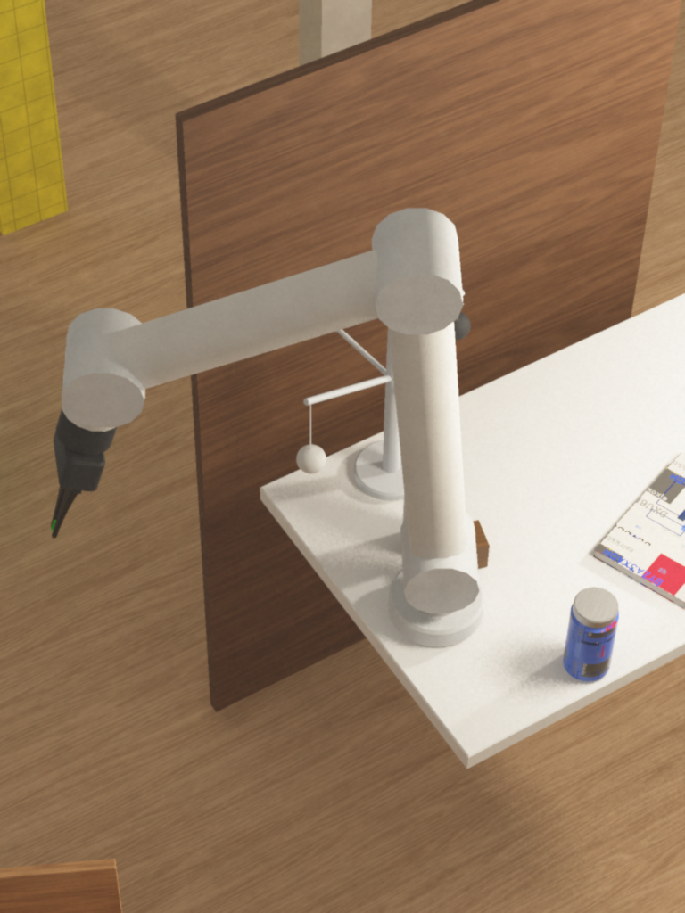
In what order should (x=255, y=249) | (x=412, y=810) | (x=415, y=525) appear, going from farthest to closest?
(x=412, y=810), (x=255, y=249), (x=415, y=525)

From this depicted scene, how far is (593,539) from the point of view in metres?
3.04

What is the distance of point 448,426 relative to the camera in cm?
262.9

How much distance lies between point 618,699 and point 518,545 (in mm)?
844

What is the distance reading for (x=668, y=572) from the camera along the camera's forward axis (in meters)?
2.98

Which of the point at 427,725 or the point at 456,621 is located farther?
the point at 427,725

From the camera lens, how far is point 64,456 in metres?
2.68

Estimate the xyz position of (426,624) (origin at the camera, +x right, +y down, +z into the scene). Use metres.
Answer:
(0.113, 0.225, 2.897)

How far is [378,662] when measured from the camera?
3831 mm

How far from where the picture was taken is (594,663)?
2.85 metres

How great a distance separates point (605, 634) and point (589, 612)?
3.8 cm

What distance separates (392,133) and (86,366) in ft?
2.15

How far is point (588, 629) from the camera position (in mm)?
2794

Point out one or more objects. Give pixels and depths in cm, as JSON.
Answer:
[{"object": "jar", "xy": [590, 634], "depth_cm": 279.7}]

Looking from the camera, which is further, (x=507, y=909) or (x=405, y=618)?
(x=507, y=909)

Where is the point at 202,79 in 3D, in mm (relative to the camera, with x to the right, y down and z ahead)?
(-316, -847, 4876)

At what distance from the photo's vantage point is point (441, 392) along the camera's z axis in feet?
8.46

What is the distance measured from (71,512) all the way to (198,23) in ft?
4.83
